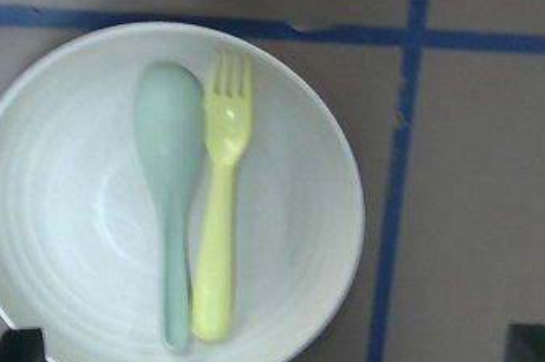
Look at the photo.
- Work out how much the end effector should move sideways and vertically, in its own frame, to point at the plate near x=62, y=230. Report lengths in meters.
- Left: 0.099 m; down: 0.051 m
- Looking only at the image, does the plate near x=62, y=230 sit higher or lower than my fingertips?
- Higher
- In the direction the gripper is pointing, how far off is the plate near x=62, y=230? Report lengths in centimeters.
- 23.7 cm
